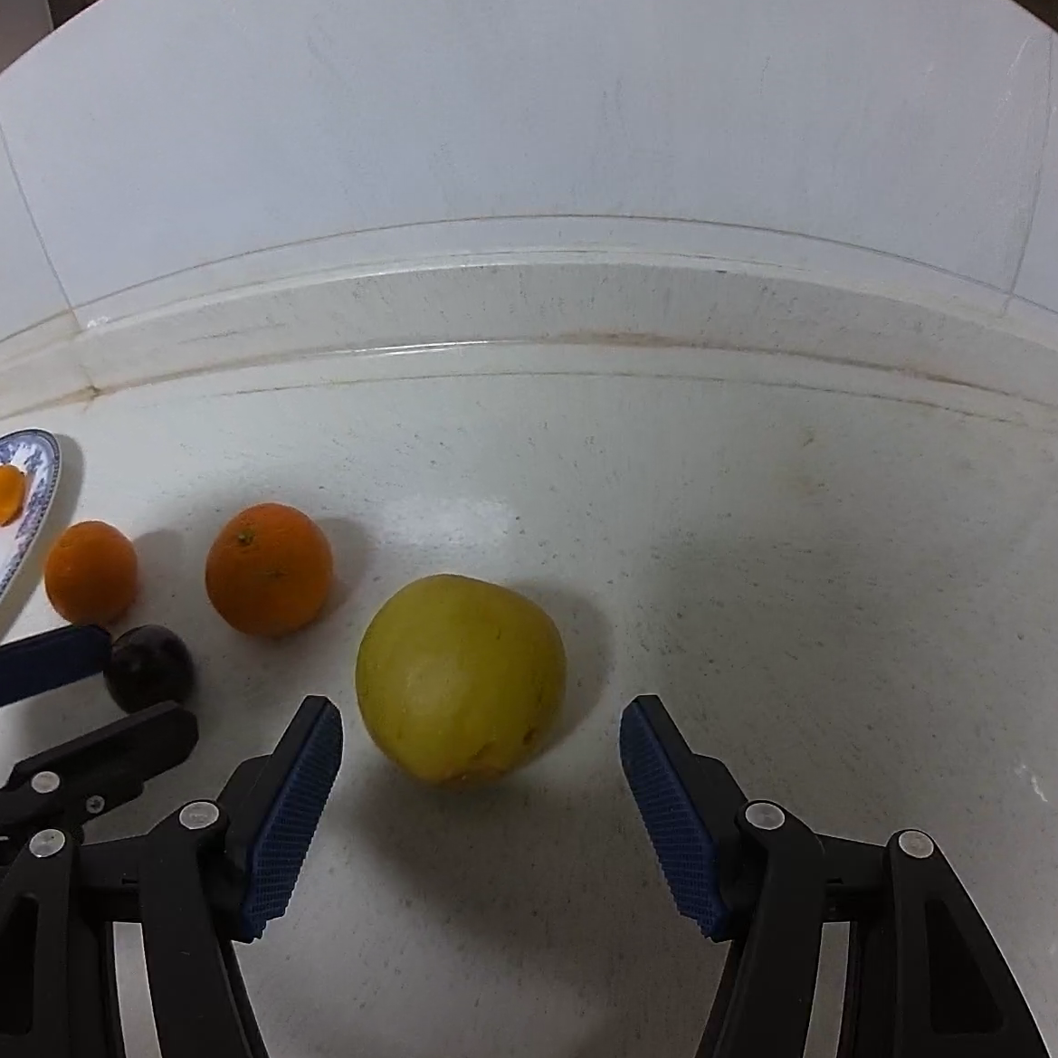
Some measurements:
> If you read the photo like a line of Hebrew text, does the small dark fruit near column 147, row 669 come before or after the middle? Answer in JSON.
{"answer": "after"}
> After rotating the image a quarter turn to the left, would the yellow-green fruit near column 460, row 661 sit above or below the small dark fruit near column 147, row 669? Answer in JSON.
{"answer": "above"}
> Of the two upright gridlines in a rule-of-thirds overlay, which one, right or left, is closer to the blue-patterned white plate near column 27, row 449? Answer in JSON.
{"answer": "left"}
> Suppose the blue-patterned white plate near column 27, row 449 gets flicked horizontally so it crosses the whole picture before leaving. Does it go left or right? Answer in JSON.
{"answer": "right"}
